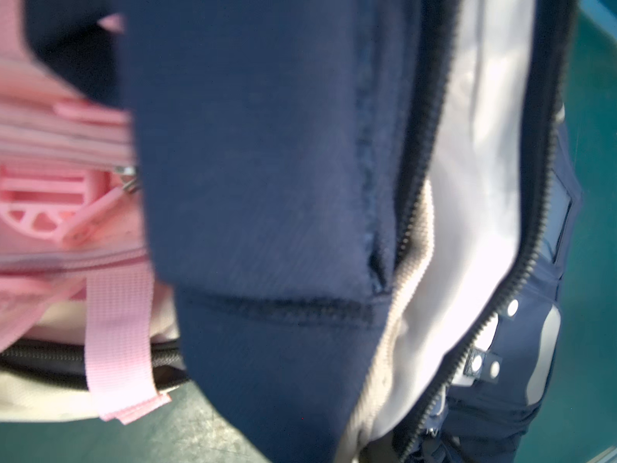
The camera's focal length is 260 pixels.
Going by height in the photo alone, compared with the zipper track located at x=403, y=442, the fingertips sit higher.
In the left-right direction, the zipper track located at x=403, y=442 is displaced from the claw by 2.5 centimetres right.
